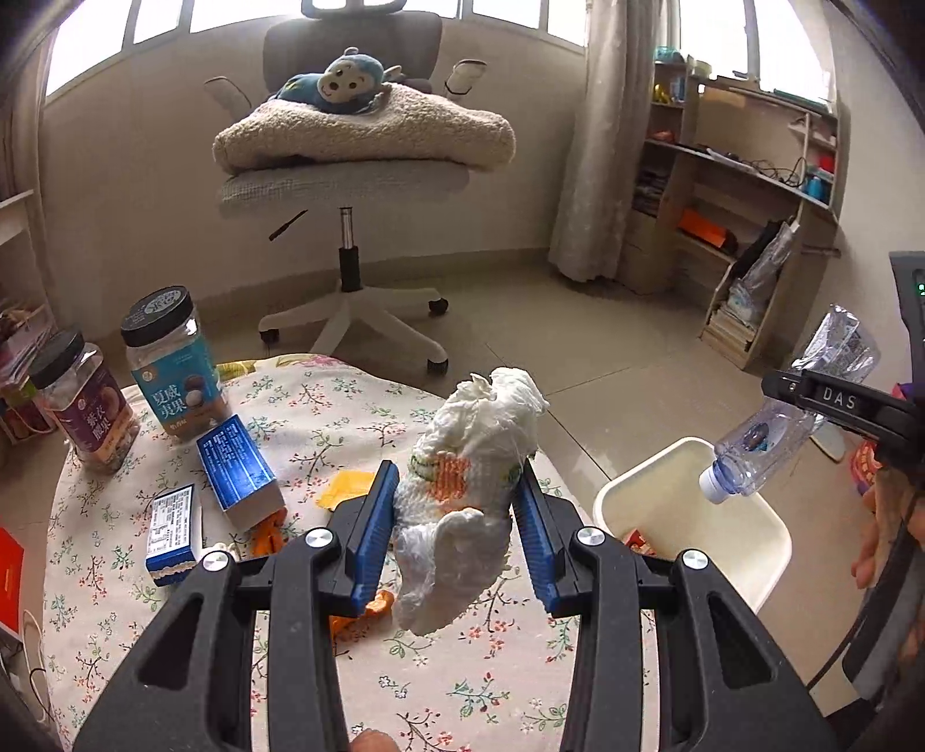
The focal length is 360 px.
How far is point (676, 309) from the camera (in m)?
1.368
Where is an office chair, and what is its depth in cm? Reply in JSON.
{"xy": [359, 174], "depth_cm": 49.8}
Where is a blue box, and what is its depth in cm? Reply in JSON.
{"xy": [240, 475], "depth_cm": 25.4}
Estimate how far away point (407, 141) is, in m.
0.479
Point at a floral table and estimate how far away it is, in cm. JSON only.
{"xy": [200, 617], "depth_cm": 4.5}
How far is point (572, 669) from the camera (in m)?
0.192
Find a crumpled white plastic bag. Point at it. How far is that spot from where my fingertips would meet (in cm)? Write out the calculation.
Where the fingertips would meet: pixel (454, 476), depth ≈ 13.1 cm
Crumpled white plastic bag: pixel (469, 492), depth ≈ 10.2 cm
Ahead = object depth - fingertip depth = 10.2 - 13.1 = -2.9 cm
Right of the fingertips ≈ 0.4 cm
Down from the fingertips ≈ -0.3 cm
Straight-line distance = sqrt(ahead^2 + right^2 + down^2) = sqrt((-2.9)^2 + 0.4^2 + (-0.3)^2) = 2.9 cm
